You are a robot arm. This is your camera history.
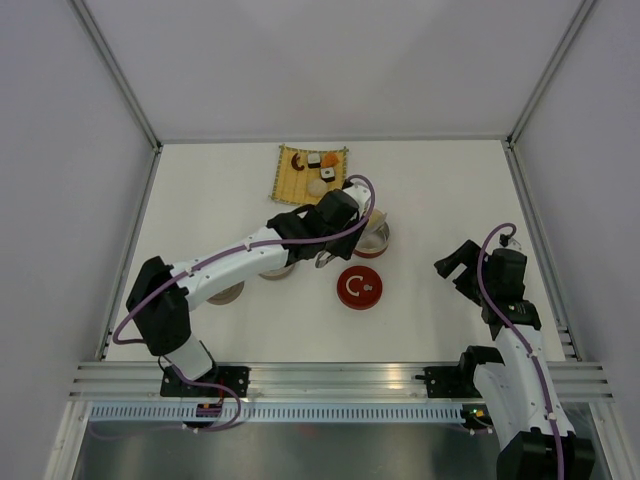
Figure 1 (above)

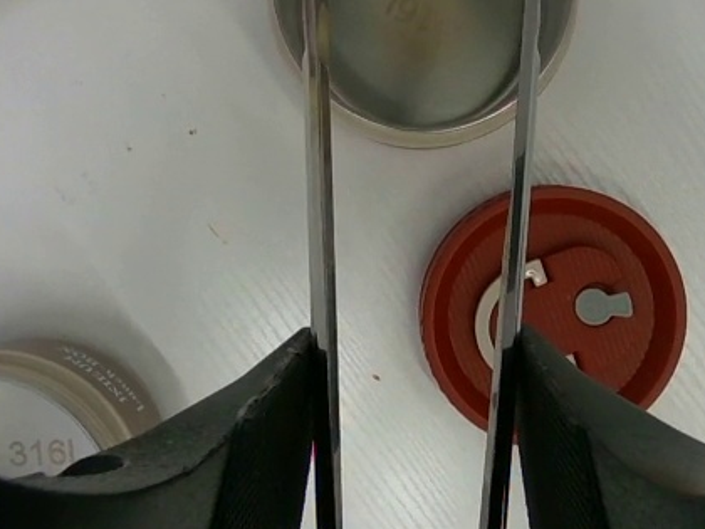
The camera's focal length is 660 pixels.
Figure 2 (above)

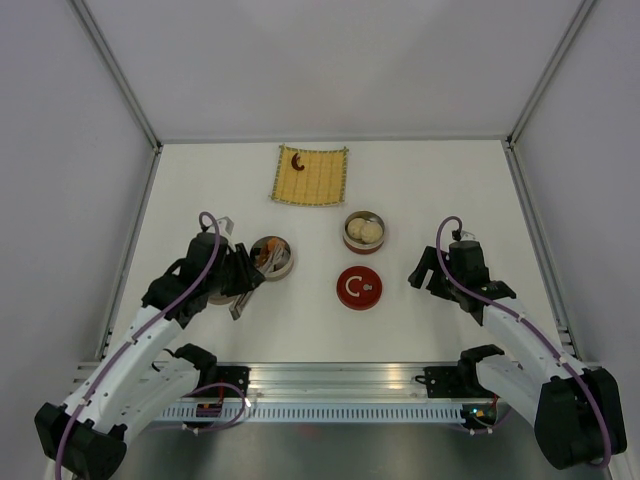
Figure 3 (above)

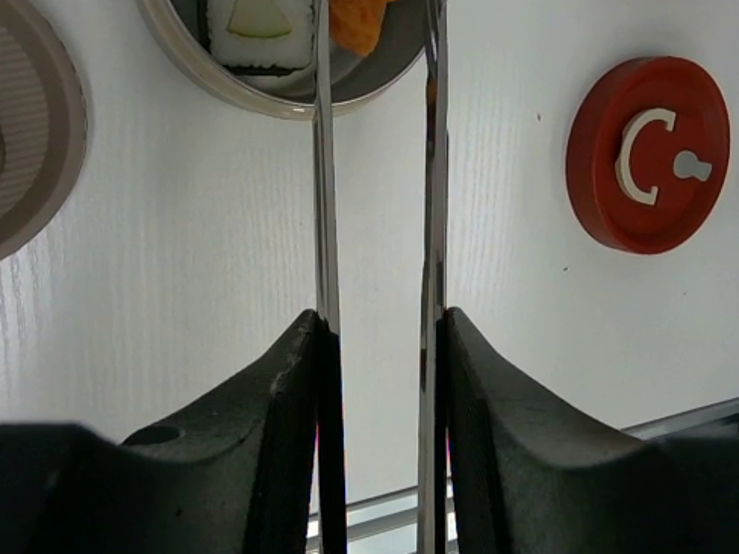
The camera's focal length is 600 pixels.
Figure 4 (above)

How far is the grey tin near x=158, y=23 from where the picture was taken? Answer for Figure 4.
Somewhere near 7.7 inches.
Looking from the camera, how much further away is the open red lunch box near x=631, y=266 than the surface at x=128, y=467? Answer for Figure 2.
7.8 inches behind.
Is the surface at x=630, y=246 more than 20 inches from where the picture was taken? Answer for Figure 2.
no
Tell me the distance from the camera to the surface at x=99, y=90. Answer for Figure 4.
9.0 inches, roughly.
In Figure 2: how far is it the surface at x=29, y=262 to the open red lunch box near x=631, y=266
I get 10.6 inches.
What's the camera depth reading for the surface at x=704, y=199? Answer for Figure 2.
That's 11.1 inches.
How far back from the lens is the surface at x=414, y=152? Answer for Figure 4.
Close to 11.4 inches.
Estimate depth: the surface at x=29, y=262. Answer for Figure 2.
It's roughly 12.2 inches from the lens.
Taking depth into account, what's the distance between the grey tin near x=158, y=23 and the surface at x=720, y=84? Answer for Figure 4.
approx 13.6 inches
